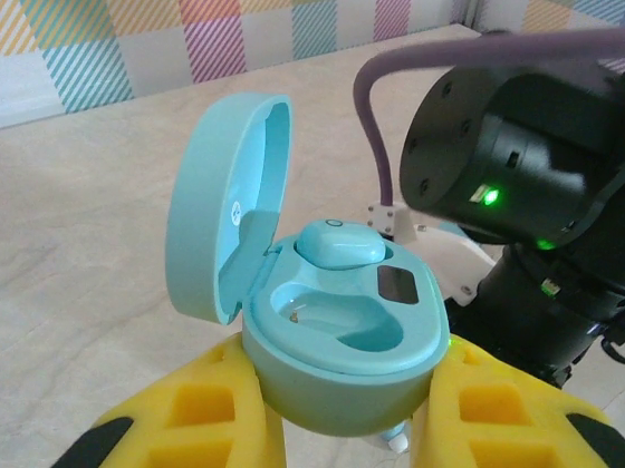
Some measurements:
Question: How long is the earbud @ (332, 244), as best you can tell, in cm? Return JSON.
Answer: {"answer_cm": 2.1}

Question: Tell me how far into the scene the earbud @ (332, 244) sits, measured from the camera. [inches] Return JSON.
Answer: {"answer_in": 3.9}

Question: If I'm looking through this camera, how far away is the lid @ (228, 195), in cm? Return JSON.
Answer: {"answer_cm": 7.8}

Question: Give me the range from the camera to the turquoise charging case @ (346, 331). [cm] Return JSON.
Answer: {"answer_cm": 8.4}

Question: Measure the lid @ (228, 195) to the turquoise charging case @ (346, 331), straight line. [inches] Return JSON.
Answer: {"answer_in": 1.3}

